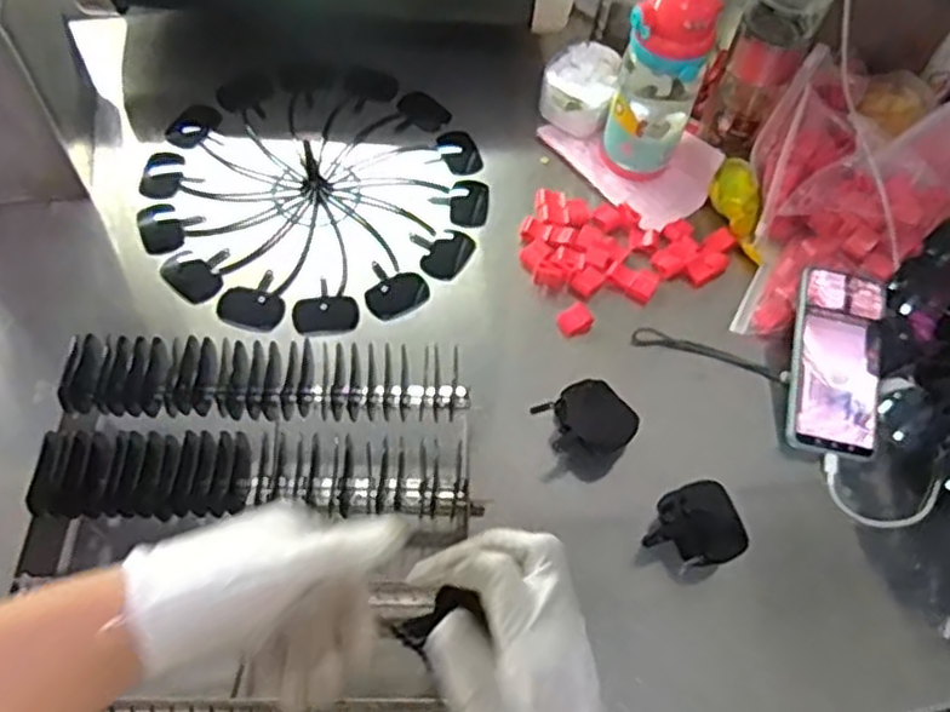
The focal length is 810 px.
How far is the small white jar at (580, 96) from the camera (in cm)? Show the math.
Opposite edges: (596, 41), (562, 131)
Real size across the line of sight ≈ 10.1 cm
Size in the image = sqrt((596 - 562)^2 + (131 - 41)^2) = 96 px
Distance from the camera = focal length * real size / size in the image = 810 * 10.1 / 96 = 85.2 cm
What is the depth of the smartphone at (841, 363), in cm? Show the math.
Opposite edges: (841, 271), (828, 453)
Real size across the line of sight ≈ 15.4 cm
Size in the image = sqrt((841 - 828)^2 + (453 - 271)^2) = 182 px
Distance from the camera = focal length * real size / size in the image = 810 * 15.4 / 182 = 68.5 cm
